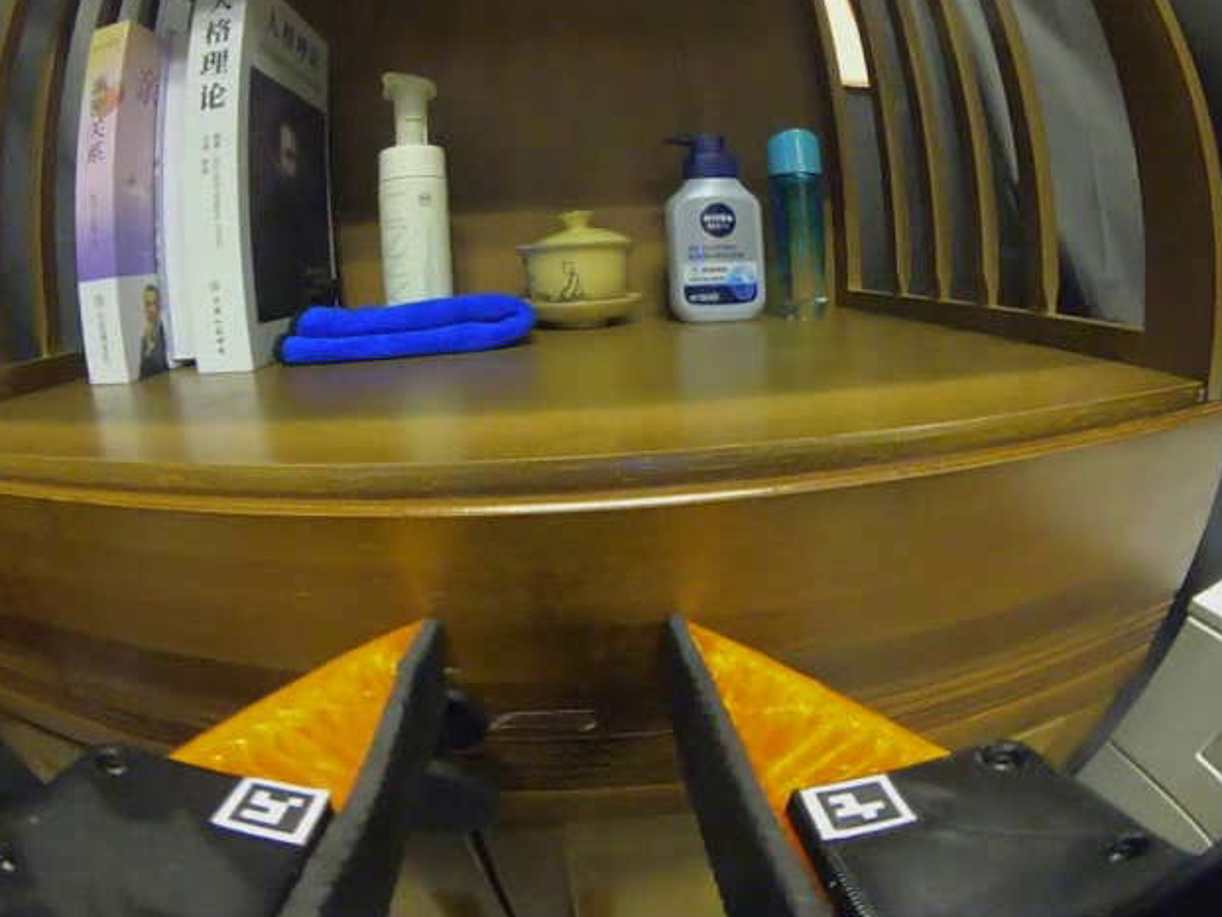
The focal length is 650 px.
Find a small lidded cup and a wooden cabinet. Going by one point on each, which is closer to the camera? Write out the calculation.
Small lidded cup: at (577, 264), depth ≈ 38.3 cm
Wooden cabinet: at (73, 569), depth ≈ 14.4 cm
Comparison: 14.4 < 38.3
Closer to the camera: wooden cabinet
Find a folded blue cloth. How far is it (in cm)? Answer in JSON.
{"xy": [406, 327], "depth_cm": 32.2}
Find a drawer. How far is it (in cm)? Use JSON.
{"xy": [548, 589], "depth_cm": 14.1}
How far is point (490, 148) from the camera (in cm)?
45.5
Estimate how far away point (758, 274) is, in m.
0.39
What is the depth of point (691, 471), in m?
0.15
